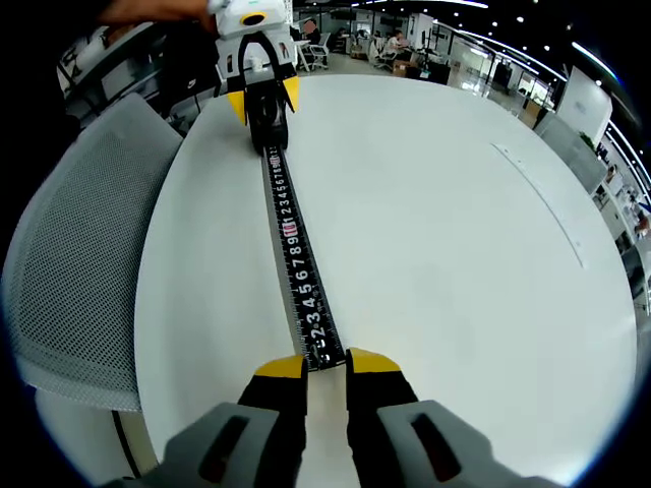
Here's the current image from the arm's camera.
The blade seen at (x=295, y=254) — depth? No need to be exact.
15 centimeters from the camera.

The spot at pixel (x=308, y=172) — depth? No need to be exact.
22 centimeters from the camera.

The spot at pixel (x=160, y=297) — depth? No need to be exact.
14 centimeters from the camera.

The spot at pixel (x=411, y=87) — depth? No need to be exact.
45 centimeters from the camera.

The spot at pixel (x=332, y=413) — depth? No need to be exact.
11 centimeters from the camera.

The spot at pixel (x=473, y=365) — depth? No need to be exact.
12 centimeters from the camera.

